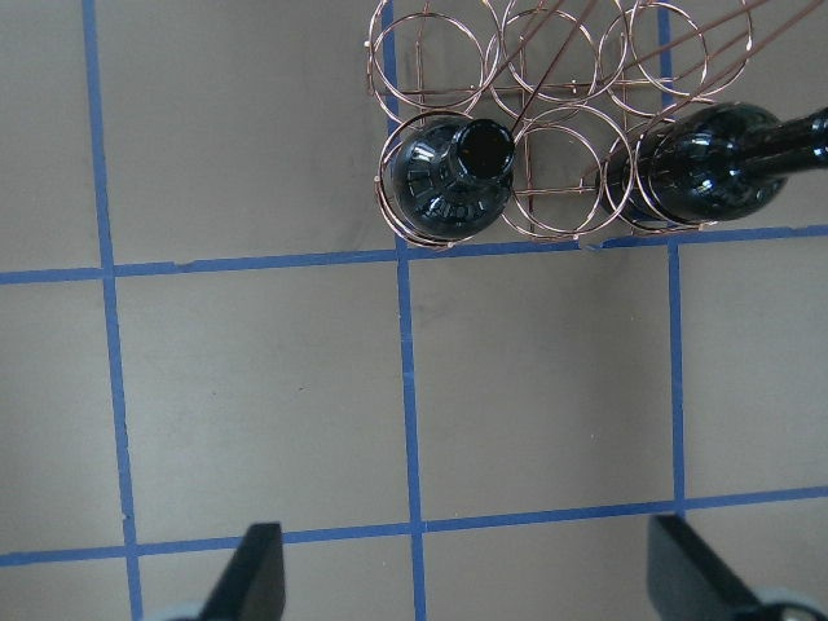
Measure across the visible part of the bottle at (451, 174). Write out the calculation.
Physical size ≈ 7.2 cm
Opposite edges: (447, 240), (456, 116)
Size in the image = √((456 − 447)² + (240 − 116)²) = 124 px
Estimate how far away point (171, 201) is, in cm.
49.7
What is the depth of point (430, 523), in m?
0.529
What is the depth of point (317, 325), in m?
0.512
